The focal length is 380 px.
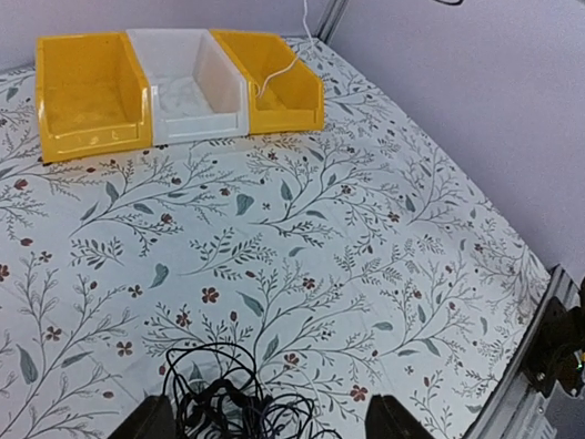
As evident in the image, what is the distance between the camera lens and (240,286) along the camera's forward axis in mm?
355

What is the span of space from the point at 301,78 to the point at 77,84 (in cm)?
31.6

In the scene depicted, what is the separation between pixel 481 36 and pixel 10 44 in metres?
0.795

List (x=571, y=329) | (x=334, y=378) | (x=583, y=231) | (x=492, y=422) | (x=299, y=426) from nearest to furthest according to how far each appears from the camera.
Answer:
(x=299, y=426) → (x=334, y=378) → (x=492, y=422) → (x=571, y=329) → (x=583, y=231)

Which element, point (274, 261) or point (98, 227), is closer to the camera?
point (98, 227)

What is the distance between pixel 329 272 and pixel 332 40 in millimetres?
660

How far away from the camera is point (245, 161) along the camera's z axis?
46.1 centimetres

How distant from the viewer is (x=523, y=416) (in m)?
0.374

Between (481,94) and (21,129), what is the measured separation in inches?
29.57

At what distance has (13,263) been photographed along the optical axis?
27.6cm

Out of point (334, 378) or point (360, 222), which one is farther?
point (360, 222)

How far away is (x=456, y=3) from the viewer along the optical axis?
1.978 feet

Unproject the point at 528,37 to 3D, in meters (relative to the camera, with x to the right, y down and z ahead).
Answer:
(0.423, -0.322, 0.531)

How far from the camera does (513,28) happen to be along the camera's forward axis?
54.5 cm

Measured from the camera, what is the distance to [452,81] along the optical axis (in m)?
0.675

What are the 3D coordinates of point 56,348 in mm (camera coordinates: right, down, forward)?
(-190, 105, 252)

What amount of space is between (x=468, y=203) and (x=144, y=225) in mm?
514

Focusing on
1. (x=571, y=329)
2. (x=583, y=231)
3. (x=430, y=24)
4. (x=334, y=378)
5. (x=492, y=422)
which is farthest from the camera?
(x=430, y=24)

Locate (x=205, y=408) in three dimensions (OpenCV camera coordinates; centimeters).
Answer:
(-6.1, 13.7, 24.5)

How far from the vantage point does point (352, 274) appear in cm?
41.4

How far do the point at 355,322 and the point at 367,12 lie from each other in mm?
685

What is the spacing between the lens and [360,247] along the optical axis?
44.4 centimetres

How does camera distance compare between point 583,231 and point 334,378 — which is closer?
point 334,378
